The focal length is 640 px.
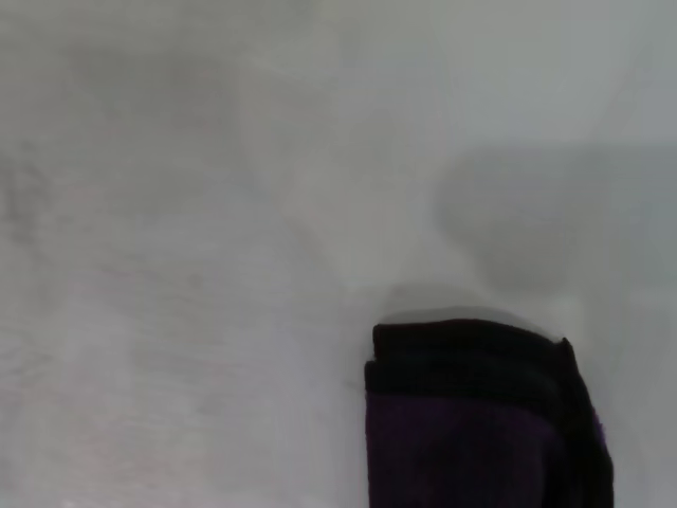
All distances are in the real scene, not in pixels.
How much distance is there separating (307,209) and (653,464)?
0.196 m

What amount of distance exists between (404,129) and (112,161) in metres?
0.128

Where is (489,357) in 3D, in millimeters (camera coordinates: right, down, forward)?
(63, 45, 284)

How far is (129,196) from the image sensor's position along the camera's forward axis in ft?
0.912

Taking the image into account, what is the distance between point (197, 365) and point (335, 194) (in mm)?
97

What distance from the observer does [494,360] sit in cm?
28.4

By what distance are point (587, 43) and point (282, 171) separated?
0.155 m

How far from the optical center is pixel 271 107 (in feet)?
0.933

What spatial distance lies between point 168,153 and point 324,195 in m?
0.070

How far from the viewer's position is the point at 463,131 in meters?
0.294

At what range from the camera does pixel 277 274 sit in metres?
0.283

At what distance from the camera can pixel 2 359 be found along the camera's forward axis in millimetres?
273

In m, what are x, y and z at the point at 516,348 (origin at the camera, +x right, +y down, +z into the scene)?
(0.076, 0.042, 0.286)

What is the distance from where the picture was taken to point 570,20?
0.301 metres

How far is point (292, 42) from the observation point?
286 mm

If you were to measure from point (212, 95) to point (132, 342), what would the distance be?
0.112 metres

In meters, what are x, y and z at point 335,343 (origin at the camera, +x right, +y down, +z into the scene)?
(-0.004, 0.039, 0.286)

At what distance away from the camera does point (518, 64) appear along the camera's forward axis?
0.298 metres
